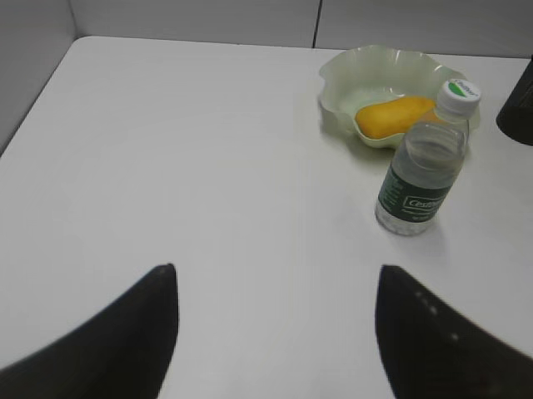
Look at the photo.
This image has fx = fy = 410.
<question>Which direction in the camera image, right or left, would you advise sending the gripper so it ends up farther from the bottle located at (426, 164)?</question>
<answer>left</answer>
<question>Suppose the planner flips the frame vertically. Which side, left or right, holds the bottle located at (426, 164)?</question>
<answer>right</answer>
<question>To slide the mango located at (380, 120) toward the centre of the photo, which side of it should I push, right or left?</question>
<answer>right</answer>
